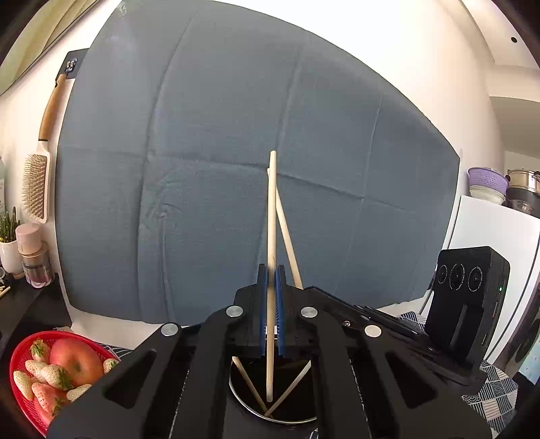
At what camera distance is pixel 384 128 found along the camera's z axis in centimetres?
37.9

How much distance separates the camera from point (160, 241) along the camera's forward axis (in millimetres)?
289

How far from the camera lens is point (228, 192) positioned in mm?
305

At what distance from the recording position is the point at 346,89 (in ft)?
1.069

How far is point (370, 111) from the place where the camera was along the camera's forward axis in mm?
355

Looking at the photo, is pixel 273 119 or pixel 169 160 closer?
pixel 169 160

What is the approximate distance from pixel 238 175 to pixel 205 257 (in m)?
0.139

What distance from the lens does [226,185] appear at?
11.86 inches

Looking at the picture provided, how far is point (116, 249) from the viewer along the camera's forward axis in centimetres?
26.7

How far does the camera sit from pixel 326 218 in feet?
1.231

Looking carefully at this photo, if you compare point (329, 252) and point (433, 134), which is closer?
point (329, 252)

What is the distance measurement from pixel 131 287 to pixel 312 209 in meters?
0.350

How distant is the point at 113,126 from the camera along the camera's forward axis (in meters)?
0.220

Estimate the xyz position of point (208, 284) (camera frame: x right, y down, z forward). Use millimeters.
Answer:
(-103, 110, 333)

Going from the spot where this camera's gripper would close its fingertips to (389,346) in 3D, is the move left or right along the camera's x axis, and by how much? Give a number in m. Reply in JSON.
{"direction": "right", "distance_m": 0.043}

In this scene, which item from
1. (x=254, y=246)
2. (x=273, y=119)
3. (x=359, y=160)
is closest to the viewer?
(x=273, y=119)

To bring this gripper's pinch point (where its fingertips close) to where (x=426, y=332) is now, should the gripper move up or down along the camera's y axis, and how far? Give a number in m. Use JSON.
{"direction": "down", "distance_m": 0.065}

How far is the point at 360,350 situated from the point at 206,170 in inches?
11.18

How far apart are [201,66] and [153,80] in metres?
0.076

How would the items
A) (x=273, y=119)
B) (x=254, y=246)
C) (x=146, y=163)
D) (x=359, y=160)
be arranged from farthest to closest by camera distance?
(x=359, y=160) > (x=254, y=246) > (x=273, y=119) > (x=146, y=163)

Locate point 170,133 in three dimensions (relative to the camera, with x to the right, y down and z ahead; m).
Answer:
(-0.141, -0.124, 0.255)

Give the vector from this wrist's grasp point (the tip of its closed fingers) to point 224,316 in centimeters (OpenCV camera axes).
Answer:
(-1.8, 0.4, -5.4)

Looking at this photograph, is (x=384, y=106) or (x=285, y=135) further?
(x=384, y=106)

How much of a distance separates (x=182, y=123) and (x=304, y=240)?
283 mm

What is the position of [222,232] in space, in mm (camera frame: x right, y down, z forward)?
(-72, 20, 317)

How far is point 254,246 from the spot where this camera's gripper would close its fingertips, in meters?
0.212

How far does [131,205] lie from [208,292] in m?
0.195
